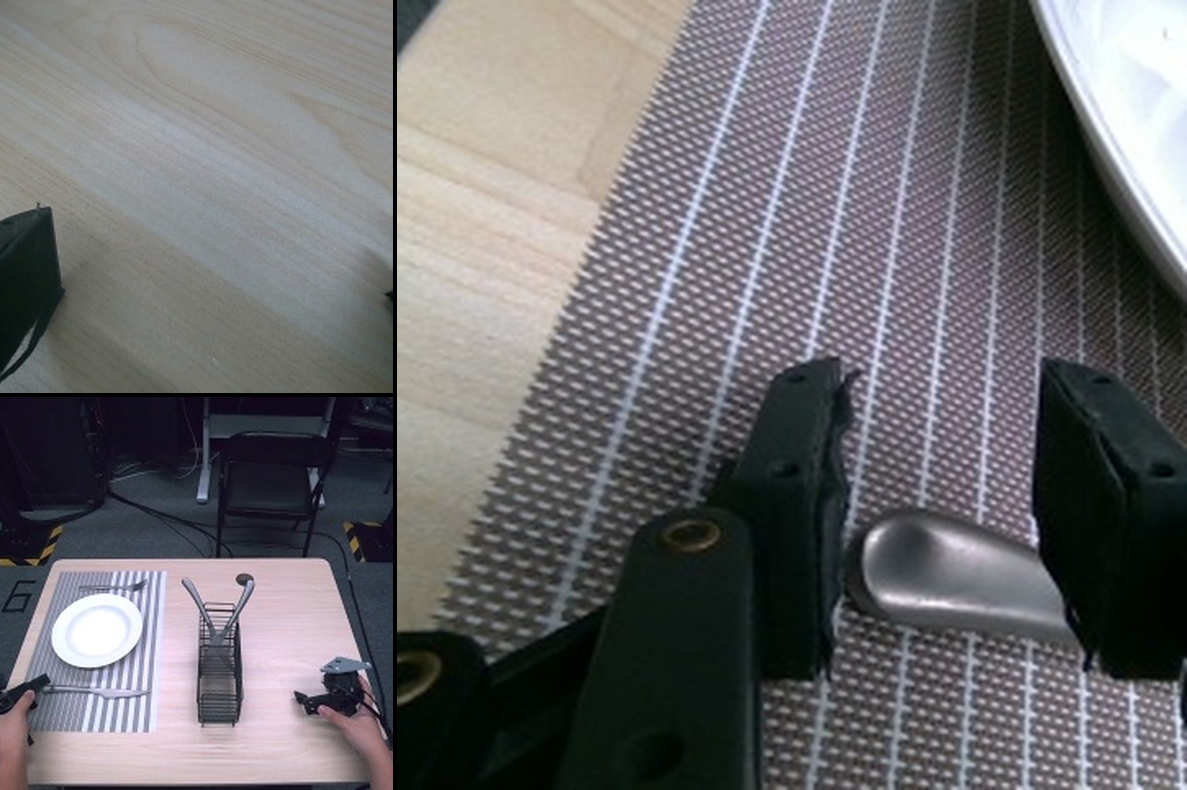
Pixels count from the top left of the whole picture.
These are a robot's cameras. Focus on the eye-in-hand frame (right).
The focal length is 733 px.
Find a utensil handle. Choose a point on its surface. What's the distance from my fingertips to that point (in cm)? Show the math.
Where the fingertips would meet: pixel (943, 435), depth ≈ 11.4 cm
Utensil handle: pixel (950, 573), depth ≈ 11.6 cm
Forward = object depth - fingertip depth = 11.6 - 11.4 = 0.2 cm
Right of the fingertips ≈ 0.1 cm
Down from the fingertips ≈ 2.2 cm
Distance = √(forward² + right² + down²) = √(0.2² + 0.1² + 2.2²) = 2.2 cm
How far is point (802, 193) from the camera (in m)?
0.14
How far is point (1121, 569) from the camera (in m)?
0.07
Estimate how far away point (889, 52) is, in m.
0.17
